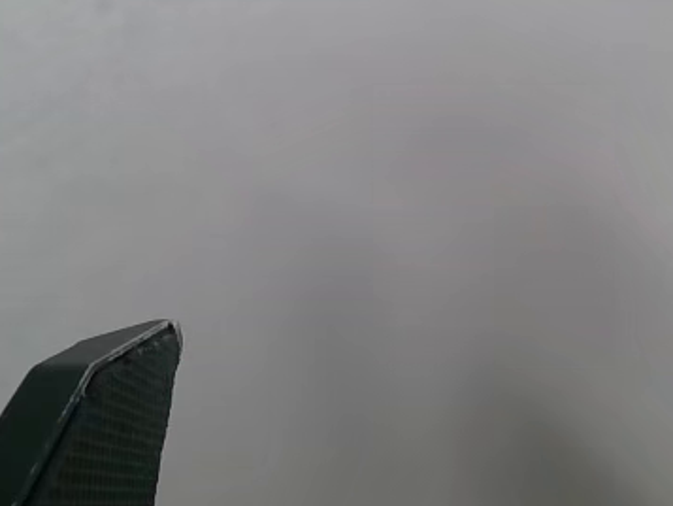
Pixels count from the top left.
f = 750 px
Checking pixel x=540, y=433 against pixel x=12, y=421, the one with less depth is pixel x=12, y=421.
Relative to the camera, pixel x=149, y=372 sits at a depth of 9 cm.
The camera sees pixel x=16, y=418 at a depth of 7 cm.
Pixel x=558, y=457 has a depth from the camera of 14 cm.
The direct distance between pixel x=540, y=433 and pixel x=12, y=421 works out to 10 cm.
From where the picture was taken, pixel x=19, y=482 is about 6 cm away.
